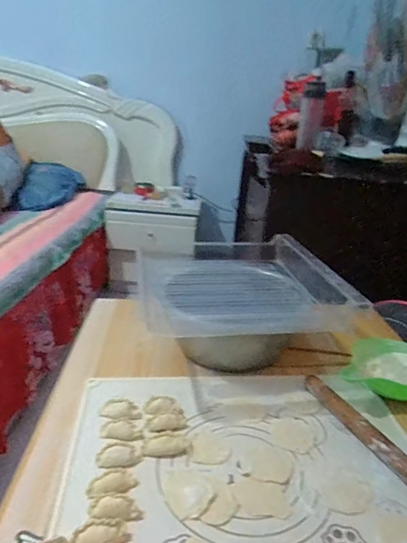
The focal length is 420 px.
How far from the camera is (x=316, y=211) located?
47.52 inches

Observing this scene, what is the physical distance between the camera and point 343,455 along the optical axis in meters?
0.601

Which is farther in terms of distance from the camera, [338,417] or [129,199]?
[129,199]

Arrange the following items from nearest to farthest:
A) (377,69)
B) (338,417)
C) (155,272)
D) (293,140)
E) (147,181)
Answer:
1. (338,417)
2. (155,272)
3. (377,69)
4. (293,140)
5. (147,181)

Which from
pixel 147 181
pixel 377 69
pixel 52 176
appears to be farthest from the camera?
pixel 147 181

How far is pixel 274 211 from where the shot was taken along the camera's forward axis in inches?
50.46

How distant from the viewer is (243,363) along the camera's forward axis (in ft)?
2.530

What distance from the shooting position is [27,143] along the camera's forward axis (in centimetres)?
214.9

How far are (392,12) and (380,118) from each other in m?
0.318

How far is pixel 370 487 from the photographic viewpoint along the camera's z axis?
547mm

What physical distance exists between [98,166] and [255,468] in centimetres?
198.6

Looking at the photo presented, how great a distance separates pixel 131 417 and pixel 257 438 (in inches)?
7.56

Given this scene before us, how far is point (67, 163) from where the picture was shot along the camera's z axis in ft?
7.357

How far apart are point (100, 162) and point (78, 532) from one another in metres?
2.031

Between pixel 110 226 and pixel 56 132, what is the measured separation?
2.013 feet

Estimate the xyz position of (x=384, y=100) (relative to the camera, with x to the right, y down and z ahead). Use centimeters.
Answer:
(61.1, -58.0, 142.2)

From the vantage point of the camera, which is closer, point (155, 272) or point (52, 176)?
point (155, 272)

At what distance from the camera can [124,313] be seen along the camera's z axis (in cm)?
95.5

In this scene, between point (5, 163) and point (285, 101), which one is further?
point (285, 101)

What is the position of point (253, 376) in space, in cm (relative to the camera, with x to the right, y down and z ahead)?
(9.0, 18.7, 75.0)

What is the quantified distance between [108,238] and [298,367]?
1452 millimetres

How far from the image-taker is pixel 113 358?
80.1cm

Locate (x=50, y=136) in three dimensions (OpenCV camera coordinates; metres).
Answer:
(-0.794, -0.701, 2.182)
